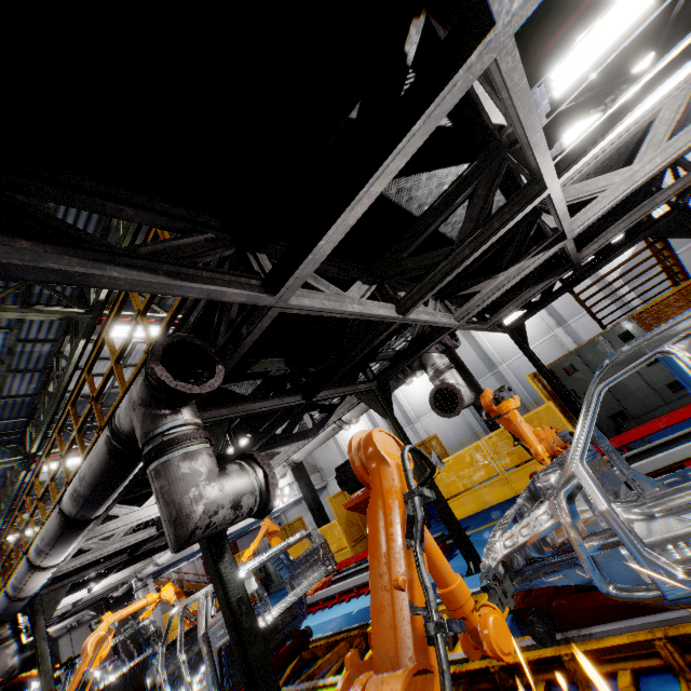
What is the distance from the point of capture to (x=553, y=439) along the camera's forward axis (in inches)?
212

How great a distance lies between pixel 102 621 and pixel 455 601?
7.03 metres

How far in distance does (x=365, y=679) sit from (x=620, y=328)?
9586 millimetres

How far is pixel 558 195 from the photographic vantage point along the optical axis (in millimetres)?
3492

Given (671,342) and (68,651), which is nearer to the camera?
(671,342)

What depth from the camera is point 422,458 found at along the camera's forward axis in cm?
213

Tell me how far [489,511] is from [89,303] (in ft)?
35.2

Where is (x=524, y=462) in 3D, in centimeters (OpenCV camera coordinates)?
(435, 285, 841)

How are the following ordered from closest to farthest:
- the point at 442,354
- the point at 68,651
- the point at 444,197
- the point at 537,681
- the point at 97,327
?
the point at 537,681
the point at 444,197
the point at 442,354
the point at 97,327
the point at 68,651

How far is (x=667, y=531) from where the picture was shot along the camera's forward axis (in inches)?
122

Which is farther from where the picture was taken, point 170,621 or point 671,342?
point 170,621

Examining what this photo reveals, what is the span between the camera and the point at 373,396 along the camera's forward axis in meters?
6.66

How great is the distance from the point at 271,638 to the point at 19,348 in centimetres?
935

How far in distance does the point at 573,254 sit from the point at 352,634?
6.98 m

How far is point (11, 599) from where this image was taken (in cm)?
614

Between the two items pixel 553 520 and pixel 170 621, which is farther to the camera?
pixel 170 621

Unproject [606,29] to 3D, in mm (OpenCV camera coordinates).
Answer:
(1962, -2376, 2600)

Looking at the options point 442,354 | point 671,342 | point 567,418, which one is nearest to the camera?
point 671,342

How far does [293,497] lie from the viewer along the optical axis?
30.0 metres

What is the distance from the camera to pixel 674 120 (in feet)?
13.8

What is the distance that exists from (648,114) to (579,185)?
3.21ft

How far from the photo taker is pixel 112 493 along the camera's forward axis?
3.82m

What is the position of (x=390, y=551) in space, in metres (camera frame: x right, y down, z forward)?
(0.22, 1.00, 1.67)
